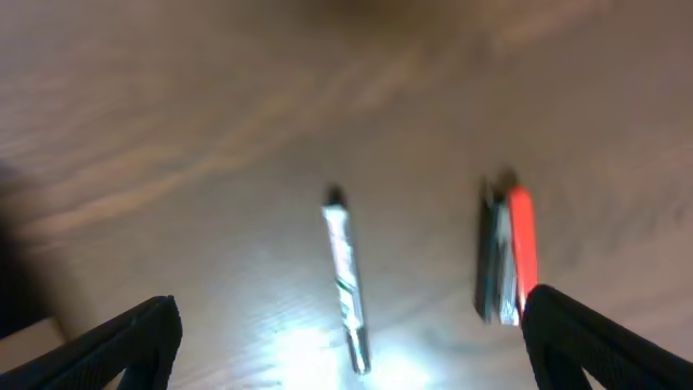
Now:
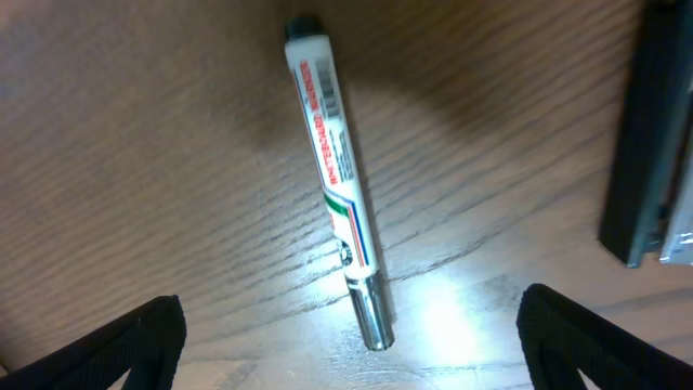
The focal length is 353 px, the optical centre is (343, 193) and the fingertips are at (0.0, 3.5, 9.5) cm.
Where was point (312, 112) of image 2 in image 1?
[338, 242]
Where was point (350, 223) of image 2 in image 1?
[351, 298]
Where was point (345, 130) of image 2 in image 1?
[354, 253]
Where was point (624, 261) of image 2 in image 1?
[484, 320]
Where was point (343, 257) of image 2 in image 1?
[343, 312]
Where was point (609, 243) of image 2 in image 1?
[478, 311]
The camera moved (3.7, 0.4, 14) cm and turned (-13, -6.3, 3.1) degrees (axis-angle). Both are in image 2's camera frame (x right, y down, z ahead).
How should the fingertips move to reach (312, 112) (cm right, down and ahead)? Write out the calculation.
In image 1: (338, 242)
Lens distortion: small
Without the rotation = (338, 242) rotated by (13, 6.3, -3.1) degrees = (377, 161)
Shift in x = 377 - 312 = 65 px
Pixels from centre = 377 - 343 = 34 px
Depth = (focal length * move right - pixels from centre * move ahead) / shift = (353 * 3.7 - 34 * 14) / 65 = (1306.1 - 476) / 65 = 830.1 / 65 = 12.8 cm
Right of the camera = (x - centre x) * depth / focal length = (312 - 343) * 12.8 / 353 = -1.1 cm
Down from the camera = (y - centre y) * depth / focal length = (112 - 193) * 12.8 / 353 = -2.9 cm
From the fingertips = (right, down, depth) - fingertips = (-1.1, -2.9, 12.8) - (0.0, 3.5, 9.5) = (-1.1, -6.4, 3.3) cm
Would the fingertips close on that exact spot? no
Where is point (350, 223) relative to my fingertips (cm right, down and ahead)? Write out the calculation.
In image 1: (351, 298)
Lens distortion: too large to triangulate
Depth ≈ 13.7 cm
Right of the camera = (x - centre x) * depth / focal length = (350 - 343) * 13.7 / 353 = 0.3 cm
Down from the camera = (y - centre y) * depth / focal length = (223 - 193) * 13.7 / 353 = 1.2 cm
From the fingertips = (right, down, depth) - fingertips = (0.3, 1.2, 13.7) - (0.0, 3.5, 9.5) = (0.3, -2.3, 4.2) cm
Would the fingertips close on that exact spot? no
